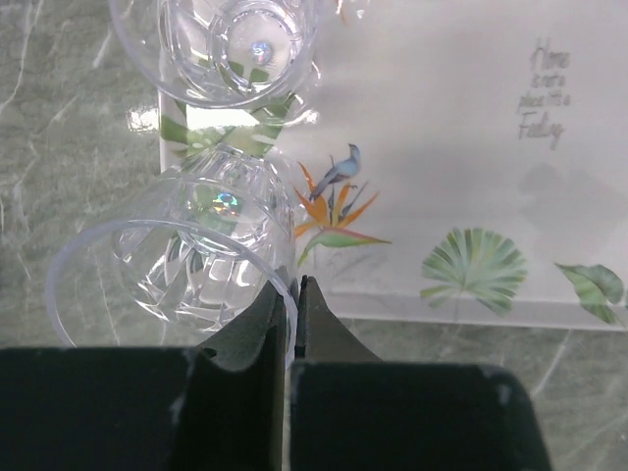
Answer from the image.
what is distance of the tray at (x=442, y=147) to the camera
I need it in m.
0.242

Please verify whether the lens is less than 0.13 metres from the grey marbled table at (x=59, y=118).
Nope

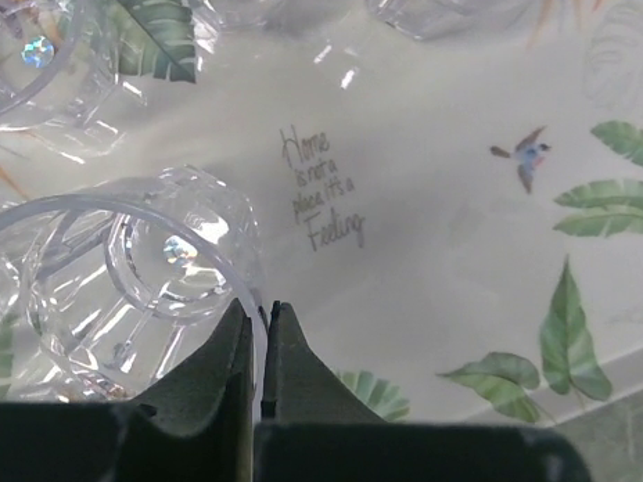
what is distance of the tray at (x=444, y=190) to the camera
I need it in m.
0.267

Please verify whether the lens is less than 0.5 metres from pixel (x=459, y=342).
Yep

